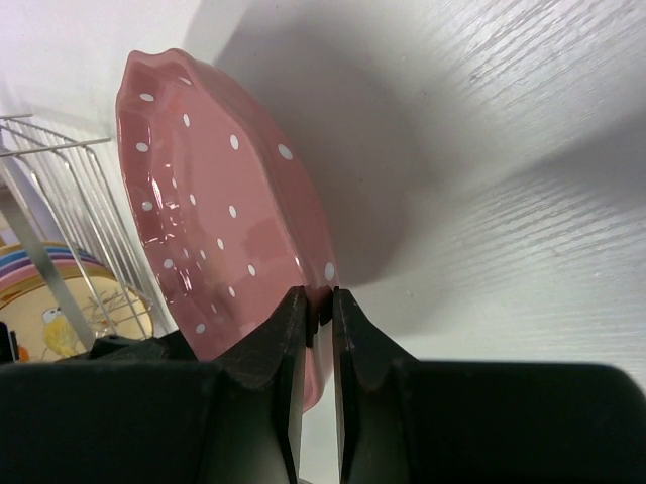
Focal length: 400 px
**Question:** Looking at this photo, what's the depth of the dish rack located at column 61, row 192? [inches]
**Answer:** 23.1

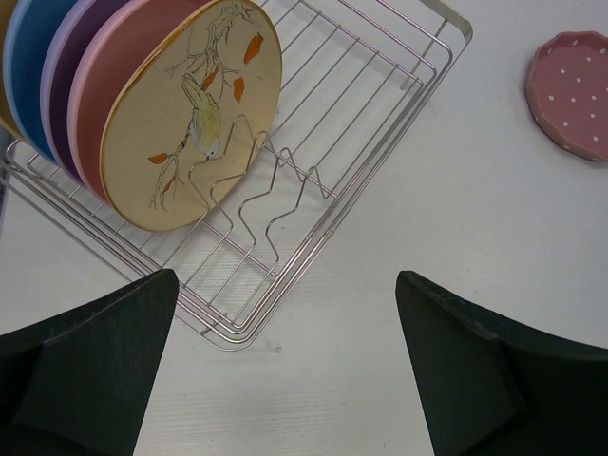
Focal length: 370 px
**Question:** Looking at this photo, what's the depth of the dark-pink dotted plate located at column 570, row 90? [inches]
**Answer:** 19.5

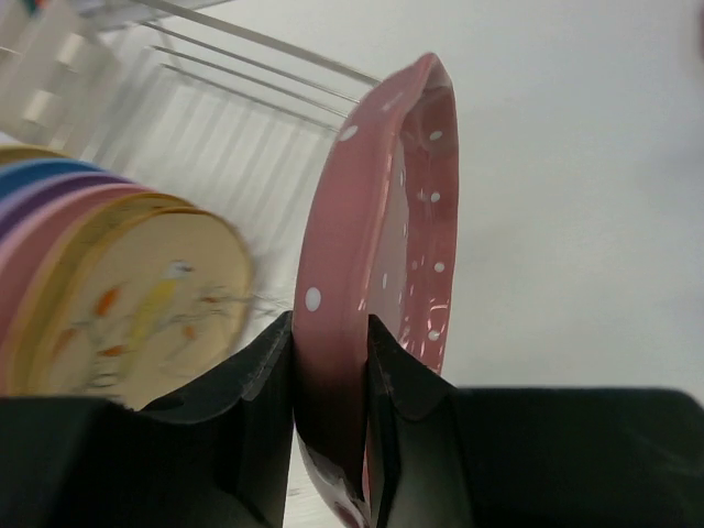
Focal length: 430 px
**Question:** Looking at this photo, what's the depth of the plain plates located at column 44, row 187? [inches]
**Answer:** 11.5

